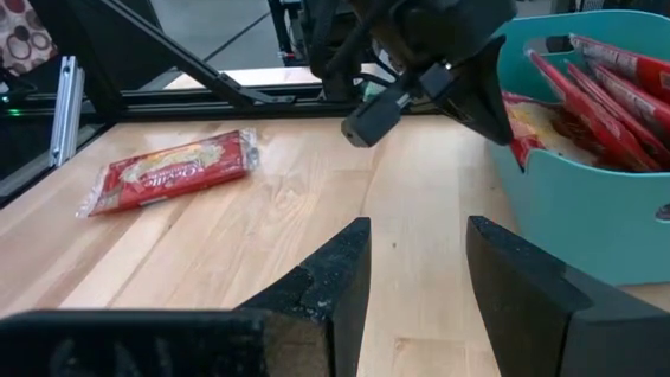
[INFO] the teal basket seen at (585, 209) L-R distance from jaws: right by 11 centimeters
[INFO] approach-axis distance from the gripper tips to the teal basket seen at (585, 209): 11 centimeters
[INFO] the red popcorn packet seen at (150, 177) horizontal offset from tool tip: left by 27 centimeters
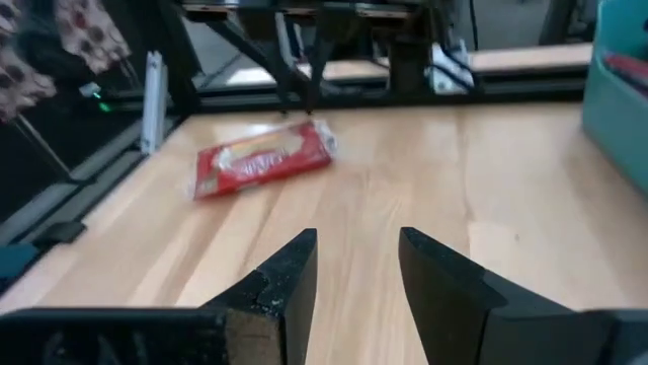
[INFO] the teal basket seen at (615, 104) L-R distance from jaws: right by 25 centimeters
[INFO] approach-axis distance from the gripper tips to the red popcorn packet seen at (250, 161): 28 centimeters
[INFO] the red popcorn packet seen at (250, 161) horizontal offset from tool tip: left by 10 centimeters
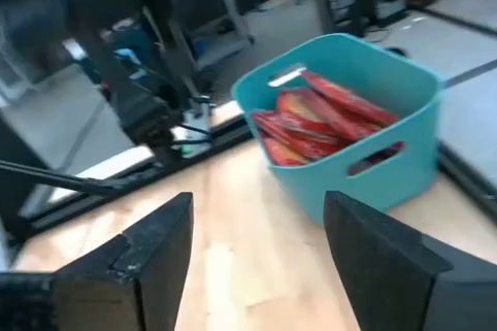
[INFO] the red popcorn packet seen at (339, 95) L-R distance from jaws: right by 12 centimeters
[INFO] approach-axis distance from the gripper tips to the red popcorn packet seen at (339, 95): 28 centimeters
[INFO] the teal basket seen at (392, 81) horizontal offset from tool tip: right by 19 centimeters
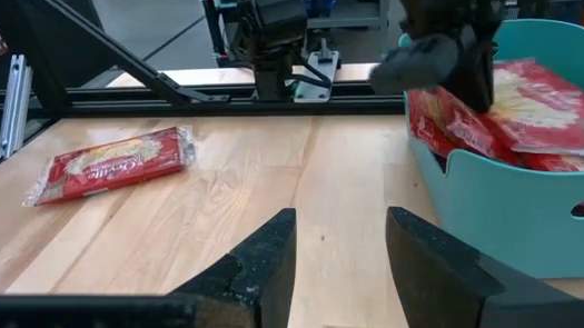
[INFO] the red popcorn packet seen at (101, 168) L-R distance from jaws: left by 25 centimeters
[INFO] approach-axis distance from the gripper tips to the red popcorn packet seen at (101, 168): 30 centimeters
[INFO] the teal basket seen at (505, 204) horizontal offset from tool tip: right by 12 centimeters
